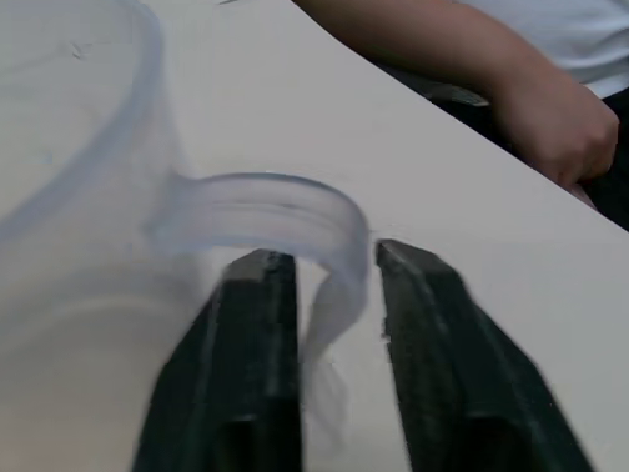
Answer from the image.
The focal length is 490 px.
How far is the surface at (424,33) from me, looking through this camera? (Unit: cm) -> 36.1 cm.
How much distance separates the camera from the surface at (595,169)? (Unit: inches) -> 15.0 in.
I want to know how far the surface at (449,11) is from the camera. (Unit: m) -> 0.361 m.
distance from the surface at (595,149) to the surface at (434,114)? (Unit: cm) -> 18.3 cm.
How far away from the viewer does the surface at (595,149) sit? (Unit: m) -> 0.365 m.
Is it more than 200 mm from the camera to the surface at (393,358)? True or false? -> False.
